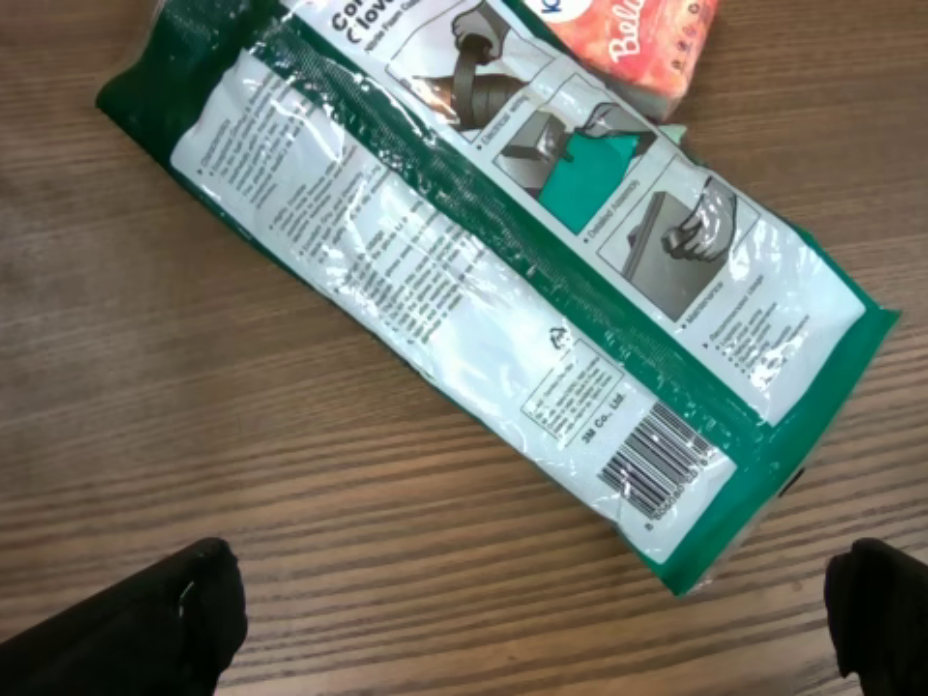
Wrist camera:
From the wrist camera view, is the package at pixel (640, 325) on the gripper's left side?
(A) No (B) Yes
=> A
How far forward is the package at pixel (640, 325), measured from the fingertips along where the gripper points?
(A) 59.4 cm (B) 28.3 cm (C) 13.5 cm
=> C
